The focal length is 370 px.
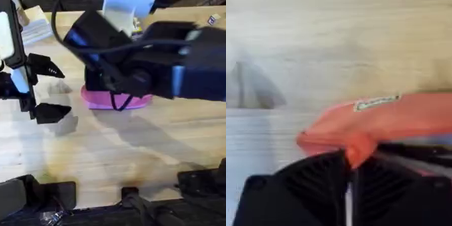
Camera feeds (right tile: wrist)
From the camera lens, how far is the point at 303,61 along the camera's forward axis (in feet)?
1.138

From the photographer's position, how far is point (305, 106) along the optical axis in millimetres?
346

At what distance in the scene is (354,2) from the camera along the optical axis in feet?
1.099

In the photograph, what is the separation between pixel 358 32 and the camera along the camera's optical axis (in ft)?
1.094

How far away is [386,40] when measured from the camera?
1.072ft

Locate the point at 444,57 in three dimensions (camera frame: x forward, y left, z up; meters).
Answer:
(0.313, -0.089, 0.047)

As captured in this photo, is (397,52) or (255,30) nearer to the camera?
(397,52)

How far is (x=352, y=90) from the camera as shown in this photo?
334 mm

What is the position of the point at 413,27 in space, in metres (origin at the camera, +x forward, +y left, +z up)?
(0.321, -0.064, 0.074)

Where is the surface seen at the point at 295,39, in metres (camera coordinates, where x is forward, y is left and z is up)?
(0.349, 0.041, 0.068)

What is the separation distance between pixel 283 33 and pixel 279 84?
0.157 feet

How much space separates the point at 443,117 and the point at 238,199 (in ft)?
0.729

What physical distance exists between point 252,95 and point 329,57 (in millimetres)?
84

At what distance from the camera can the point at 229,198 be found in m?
0.364

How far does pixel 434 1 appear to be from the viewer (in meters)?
0.317

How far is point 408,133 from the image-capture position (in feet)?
0.753

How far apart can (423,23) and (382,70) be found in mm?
52

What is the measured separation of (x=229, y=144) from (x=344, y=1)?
0.176m

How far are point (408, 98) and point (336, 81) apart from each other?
8.6cm
